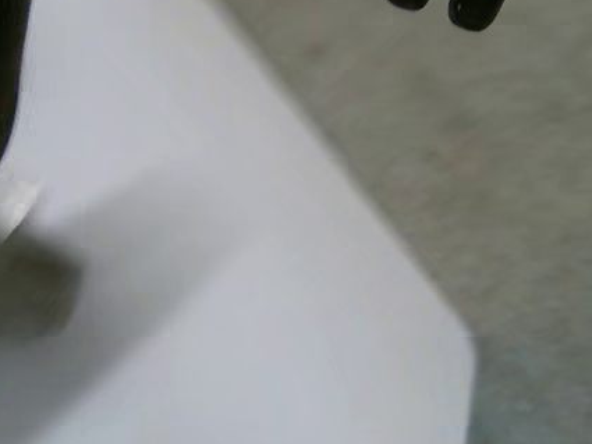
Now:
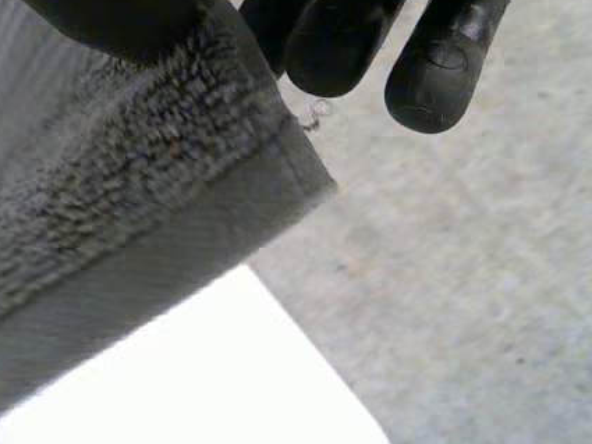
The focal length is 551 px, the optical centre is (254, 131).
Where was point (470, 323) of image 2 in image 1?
[573, 223]
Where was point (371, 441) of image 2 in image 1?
[451, 332]
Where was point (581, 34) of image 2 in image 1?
out of view
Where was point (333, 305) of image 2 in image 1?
[420, 195]
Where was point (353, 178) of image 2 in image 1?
[453, 60]
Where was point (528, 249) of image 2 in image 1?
out of view
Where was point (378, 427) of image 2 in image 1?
[459, 319]
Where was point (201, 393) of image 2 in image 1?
[281, 269]
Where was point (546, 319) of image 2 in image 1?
out of view
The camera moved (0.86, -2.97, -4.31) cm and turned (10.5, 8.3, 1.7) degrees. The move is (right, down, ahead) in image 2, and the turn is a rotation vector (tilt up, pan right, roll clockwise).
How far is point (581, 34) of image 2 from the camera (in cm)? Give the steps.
In image 1: out of view, so can't triangulate
Depth by eye: about 64.9 cm
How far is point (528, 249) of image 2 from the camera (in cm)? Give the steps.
In image 1: out of view, so can't triangulate
Depth by eye: about 68.5 cm
